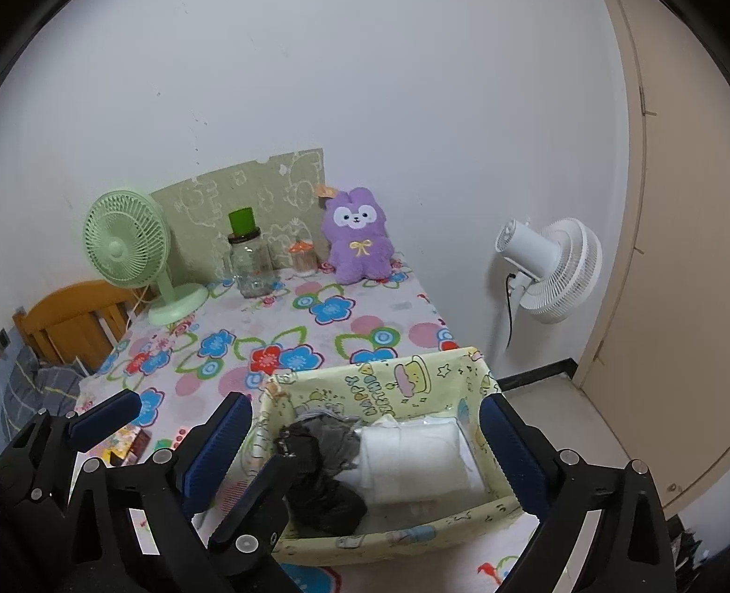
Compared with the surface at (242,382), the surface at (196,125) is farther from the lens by 13.2 cm.
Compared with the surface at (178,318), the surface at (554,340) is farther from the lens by 47.0 cm.
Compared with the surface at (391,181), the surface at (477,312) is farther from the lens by 21.9 cm.
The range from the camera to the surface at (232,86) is 47.2 cm.
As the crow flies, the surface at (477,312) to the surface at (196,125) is 94.6 cm.
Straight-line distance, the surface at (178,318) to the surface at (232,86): 54.0 cm.
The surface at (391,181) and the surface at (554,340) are 93.0 cm apart.
